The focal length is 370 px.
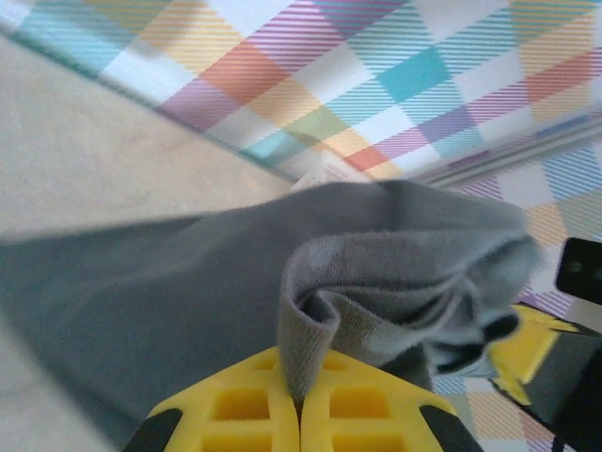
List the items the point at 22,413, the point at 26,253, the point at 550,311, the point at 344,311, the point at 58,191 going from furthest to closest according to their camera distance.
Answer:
1. the point at 550,311
2. the point at 58,191
3. the point at 26,253
4. the point at 22,413
5. the point at 344,311

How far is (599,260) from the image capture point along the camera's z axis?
0.246m

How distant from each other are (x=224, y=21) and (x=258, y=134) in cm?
22.6

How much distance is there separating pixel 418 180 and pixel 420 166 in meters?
0.061

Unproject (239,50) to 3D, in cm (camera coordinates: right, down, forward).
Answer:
(-6.9, -21.7, 45.0)

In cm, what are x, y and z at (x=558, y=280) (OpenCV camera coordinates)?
(19.3, 3.9, 26.9)

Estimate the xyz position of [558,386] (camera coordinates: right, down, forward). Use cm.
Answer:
(15.2, 9.2, 21.1)

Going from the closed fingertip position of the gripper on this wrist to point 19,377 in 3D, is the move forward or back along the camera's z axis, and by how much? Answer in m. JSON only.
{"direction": "forward", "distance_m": 0.211}

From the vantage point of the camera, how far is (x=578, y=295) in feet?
0.833

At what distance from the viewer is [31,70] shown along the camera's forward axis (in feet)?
1.261

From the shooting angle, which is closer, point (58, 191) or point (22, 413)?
point (22, 413)

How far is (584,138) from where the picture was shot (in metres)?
0.720

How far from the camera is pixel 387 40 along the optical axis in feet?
1.529

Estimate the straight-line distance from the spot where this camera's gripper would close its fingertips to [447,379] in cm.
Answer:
83.1

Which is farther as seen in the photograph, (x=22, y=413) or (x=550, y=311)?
(x=550, y=311)

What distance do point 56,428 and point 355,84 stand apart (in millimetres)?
529

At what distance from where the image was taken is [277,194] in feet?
2.280

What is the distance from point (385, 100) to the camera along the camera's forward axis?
58.0 centimetres

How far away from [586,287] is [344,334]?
24.6 centimetres

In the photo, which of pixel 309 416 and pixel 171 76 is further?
pixel 171 76

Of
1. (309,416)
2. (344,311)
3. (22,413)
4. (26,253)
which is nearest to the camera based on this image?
(309,416)

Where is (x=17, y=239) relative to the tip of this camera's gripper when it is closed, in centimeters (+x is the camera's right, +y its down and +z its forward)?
(-25.2, -2.4, 23.8)

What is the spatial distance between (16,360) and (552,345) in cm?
39.3

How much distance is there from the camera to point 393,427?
0.058m

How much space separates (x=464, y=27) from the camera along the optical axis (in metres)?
0.460

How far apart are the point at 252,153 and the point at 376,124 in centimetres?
22.7

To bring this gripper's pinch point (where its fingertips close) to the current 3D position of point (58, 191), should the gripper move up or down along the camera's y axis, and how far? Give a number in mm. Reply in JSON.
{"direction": "up", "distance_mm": 71}
